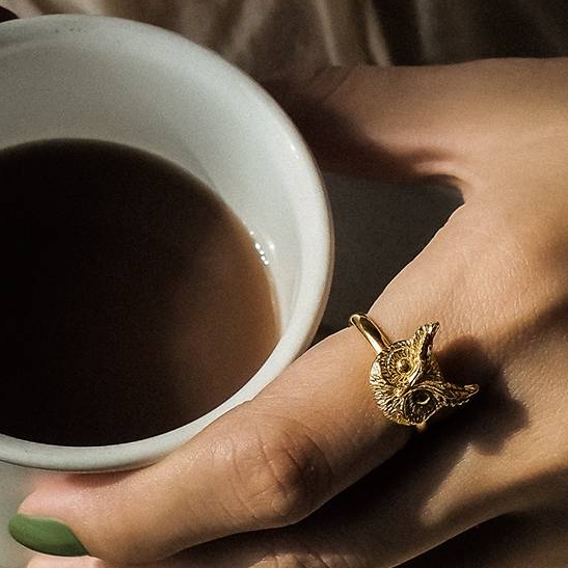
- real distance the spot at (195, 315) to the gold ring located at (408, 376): 6.0 centimetres
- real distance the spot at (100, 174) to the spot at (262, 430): 6.8 centimetres
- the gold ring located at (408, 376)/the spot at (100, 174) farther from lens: the spot at (100, 174)
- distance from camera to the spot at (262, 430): 27.4 centimetres
